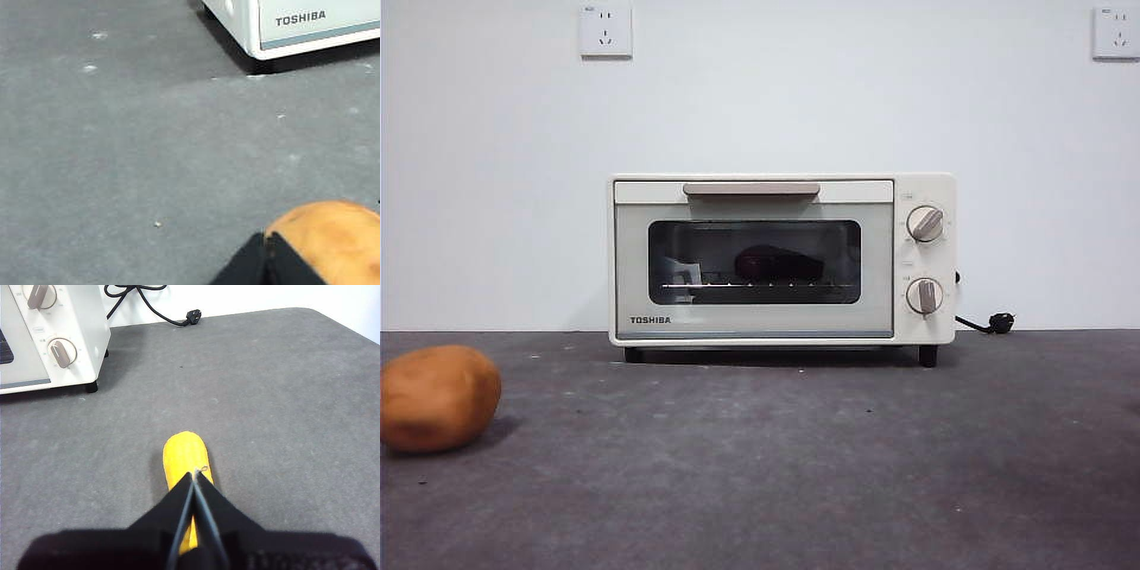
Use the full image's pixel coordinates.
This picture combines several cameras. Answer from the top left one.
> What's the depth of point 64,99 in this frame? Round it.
approx. 46 cm
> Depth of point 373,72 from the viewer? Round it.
approx. 44 cm
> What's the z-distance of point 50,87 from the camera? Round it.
approx. 48 cm
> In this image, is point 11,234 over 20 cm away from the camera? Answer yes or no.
yes
